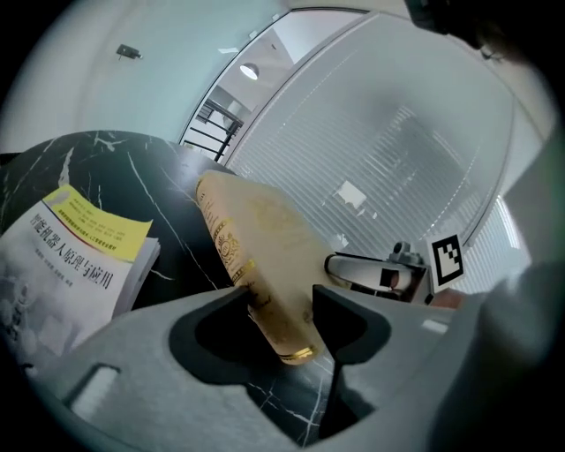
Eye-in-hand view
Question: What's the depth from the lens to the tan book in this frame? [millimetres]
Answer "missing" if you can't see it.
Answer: Along the camera's viewing axis, the tan book is 121 mm out.

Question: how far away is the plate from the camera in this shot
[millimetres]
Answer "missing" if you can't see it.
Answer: missing

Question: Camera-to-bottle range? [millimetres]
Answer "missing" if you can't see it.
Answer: missing

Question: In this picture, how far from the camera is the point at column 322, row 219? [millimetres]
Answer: The z-distance from the camera to the point at column 322, row 219 is 514 mm.

